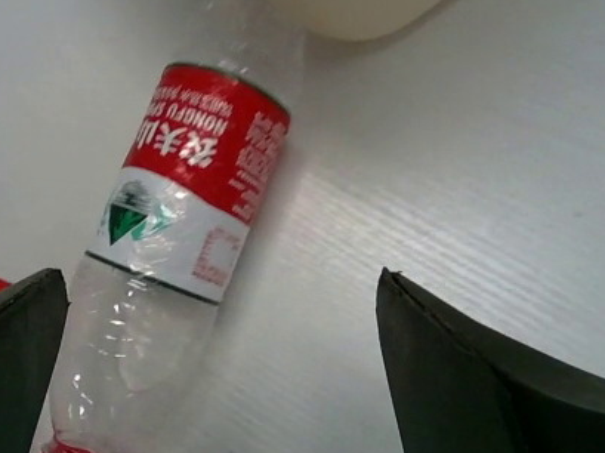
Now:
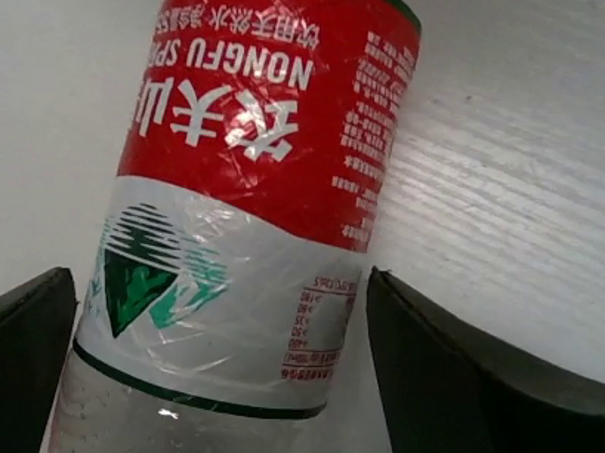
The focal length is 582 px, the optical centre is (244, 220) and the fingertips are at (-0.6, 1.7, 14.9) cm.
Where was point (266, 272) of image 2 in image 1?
[191, 220]
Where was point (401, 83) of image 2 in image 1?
[274, 140]
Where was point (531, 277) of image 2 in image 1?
[360, 257]
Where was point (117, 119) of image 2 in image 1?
[128, 140]
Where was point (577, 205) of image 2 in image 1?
[389, 217]
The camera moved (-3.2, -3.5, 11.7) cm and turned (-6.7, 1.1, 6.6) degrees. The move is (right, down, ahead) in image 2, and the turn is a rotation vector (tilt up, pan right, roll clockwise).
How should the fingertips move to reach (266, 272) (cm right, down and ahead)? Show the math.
Match in image 1: (191, 220)
Lens distortion: small
Without the rotation = (191, 220) rotated by (6.7, -1.1, -6.6) degrees = (176, 159)
Disparity in y = 159 - 272 = -113 px
Pixels from centre = 159 - 220 = -61 px
Depth = (focal length × move down - pixels from centre × move ahead) / disparity = (582 × (-3.5) - (-61) × 11.7) / (-113) = (-2037 - (-713.7)) / (-113) = -1323.3 / (-113) = 11.7 cm
Right of the camera = (x - centre x) × depth / focal length = (266 - 244) × 11.7 / 582 = 0.4 cm
Down from the camera = (y - centre y) × depth / focal length = (272 - 220) × 11.7 / 582 = 1.0 cm
Offset = (right, down, depth) - fingertips = (0.4, 1.0, 11.7) - (-0.6, 1.7, 14.9) = (1.0, -0.7, -3.2) cm
Between the fingers? no
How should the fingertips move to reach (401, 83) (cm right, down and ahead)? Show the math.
Match in image 1: (274, 140)
Lens distortion: small
Without the rotation = (274, 140) rotated by (6.7, -1.1, -6.6) degrees = (250, 67)
Disparity in x = 250 - 401 = -151 px
Pixels from centre = 250 - 244 = 6 px
Depth = (focal length × move right - pixels from centre × move ahead) / disparity = (582 × (-3.2) - 6 × 11.7) / (-151) = (-1862.4 - 70.2) / (-151) = -1932.6 / (-151) = 12.8 cm
Right of the camera = (x - centre x) × depth / focal length = (401 - 244) × 12.8 / 582 = 3.5 cm
Down from the camera = (y - centre y) × depth / focal length = (83 - 220) × 12.8 / 582 = -3.0 cm
Offset = (right, down, depth) - fingertips = (3.5, -3.0, 12.8) - (-0.6, 1.7, 14.9) = (4.1, -4.7, -2.1) cm
Between the fingers? no
